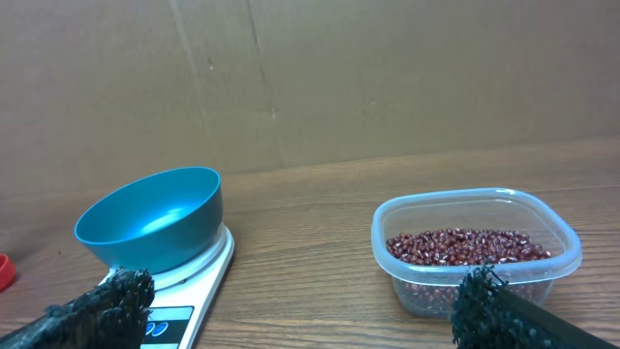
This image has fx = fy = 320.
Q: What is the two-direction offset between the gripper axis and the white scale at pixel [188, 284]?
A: left: 13.3 centimetres, down: 18.5 centimetres
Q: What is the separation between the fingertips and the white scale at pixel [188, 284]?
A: ~29.8 centimetres
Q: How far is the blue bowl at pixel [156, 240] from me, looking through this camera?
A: ~31.3 centimetres
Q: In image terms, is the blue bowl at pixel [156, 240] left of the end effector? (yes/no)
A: yes
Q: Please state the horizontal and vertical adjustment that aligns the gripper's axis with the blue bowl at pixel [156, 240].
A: left: 15.2 centimetres, down: 12.1 centimetres
